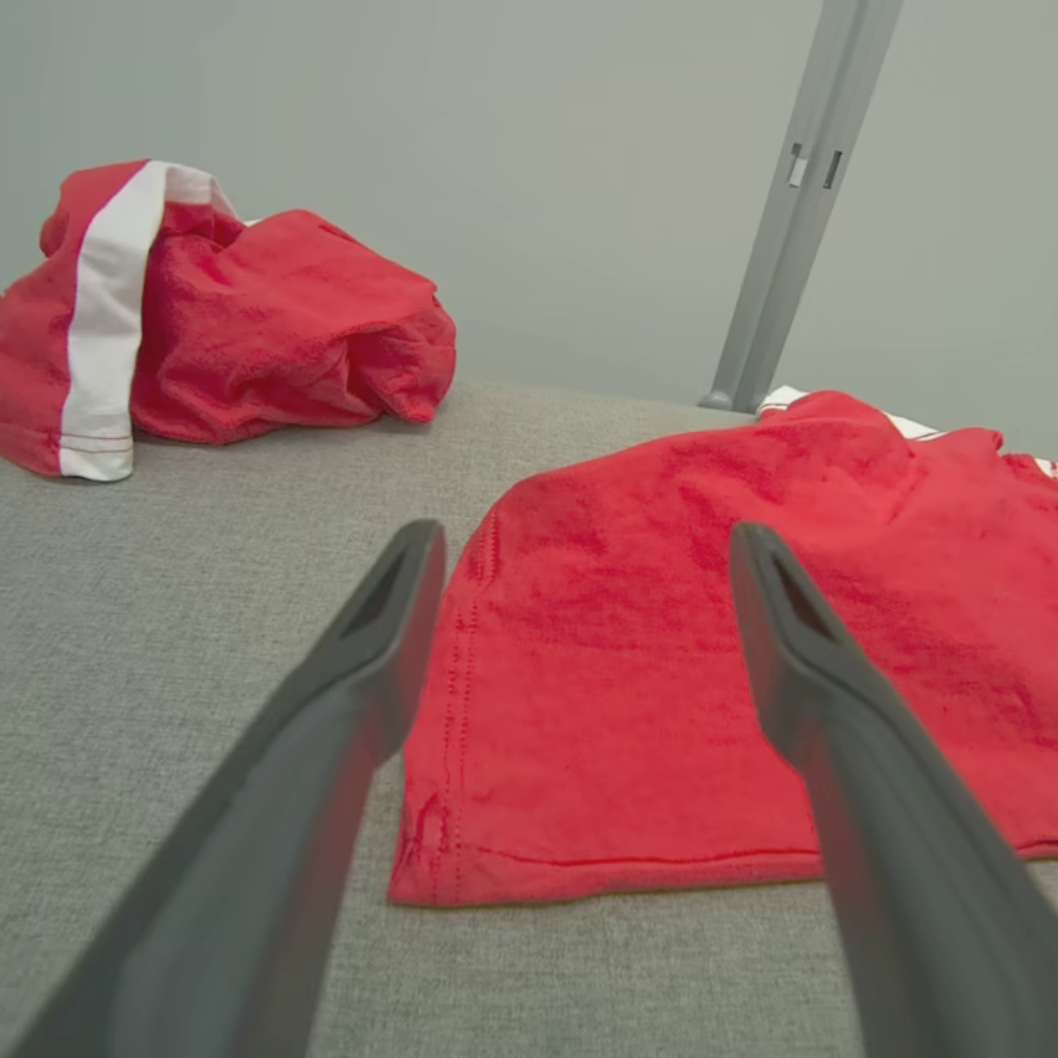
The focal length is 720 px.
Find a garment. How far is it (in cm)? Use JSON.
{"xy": [207, 328], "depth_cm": 29.7}
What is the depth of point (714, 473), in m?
0.284
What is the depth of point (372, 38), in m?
0.580
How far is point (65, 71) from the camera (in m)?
0.549
